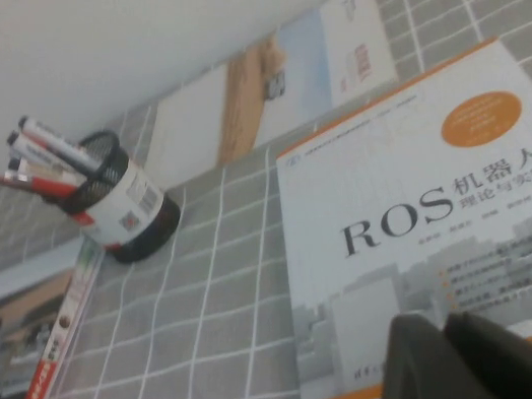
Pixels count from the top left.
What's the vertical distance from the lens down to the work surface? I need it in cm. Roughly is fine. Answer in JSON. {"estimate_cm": 29}
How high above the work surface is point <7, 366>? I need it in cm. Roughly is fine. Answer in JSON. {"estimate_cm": 2}
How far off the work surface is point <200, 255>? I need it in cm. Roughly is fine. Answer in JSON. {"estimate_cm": 0}
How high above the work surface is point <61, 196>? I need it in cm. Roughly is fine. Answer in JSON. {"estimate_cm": 9}
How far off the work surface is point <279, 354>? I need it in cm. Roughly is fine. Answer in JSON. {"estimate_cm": 0}
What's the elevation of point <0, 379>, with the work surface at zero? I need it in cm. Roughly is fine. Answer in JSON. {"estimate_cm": 2}
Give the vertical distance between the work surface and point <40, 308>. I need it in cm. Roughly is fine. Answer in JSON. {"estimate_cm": 2}
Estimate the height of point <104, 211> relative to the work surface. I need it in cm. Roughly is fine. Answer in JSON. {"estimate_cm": 6}
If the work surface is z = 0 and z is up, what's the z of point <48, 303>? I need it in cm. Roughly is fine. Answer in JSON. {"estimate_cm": 2}
